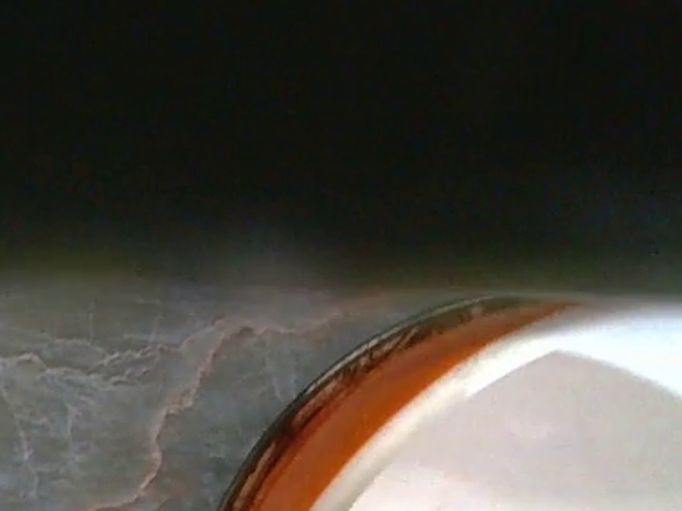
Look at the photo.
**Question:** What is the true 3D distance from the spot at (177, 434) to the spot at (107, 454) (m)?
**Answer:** About 0.016 m.

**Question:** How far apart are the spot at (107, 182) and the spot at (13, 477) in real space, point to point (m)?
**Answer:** About 0.068 m.

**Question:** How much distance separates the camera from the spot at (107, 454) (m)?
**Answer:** About 0.150 m.

